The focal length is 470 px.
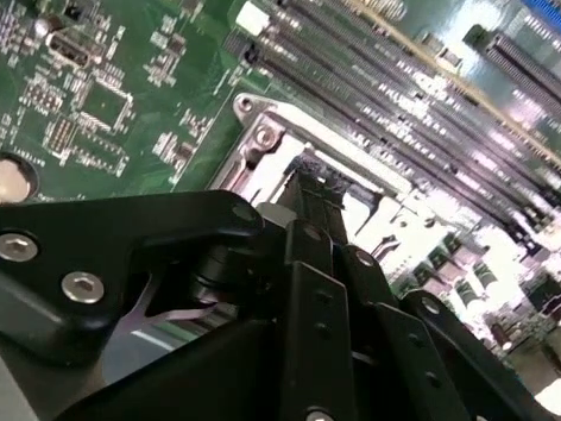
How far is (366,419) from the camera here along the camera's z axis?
77 mm

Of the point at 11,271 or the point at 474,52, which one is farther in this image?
the point at 474,52

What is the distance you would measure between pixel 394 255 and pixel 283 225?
3.86 inches

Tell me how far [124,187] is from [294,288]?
0.13 metres

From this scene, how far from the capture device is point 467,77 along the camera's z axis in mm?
179

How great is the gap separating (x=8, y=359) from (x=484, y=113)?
0.18 metres

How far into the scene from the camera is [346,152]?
190 mm

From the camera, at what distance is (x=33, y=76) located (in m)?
0.18

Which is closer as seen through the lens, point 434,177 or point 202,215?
point 202,215

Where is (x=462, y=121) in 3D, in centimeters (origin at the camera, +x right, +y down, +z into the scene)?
(7.1, -3.4, 18.5)

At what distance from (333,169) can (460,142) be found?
0.05 meters

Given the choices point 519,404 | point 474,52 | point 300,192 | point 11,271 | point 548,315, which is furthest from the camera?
point 548,315

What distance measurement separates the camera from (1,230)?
0.241ft

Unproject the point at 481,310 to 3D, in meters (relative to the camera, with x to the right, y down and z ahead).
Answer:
(0.098, 0.049, 0.228)

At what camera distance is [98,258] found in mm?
78

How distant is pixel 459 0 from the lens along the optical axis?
16.7 centimetres

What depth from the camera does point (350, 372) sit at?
2.93 inches

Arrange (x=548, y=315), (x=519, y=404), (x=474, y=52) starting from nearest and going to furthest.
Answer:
1. (x=519, y=404)
2. (x=474, y=52)
3. (x=548, y=315)

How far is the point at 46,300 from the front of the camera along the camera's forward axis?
0.216ft

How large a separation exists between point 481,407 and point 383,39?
12.6 centimetres

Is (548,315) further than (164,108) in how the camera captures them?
Yes

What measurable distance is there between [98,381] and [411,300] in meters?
0.08

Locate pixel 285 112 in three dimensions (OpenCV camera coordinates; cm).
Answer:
(0.2, -3.7, 18.2)
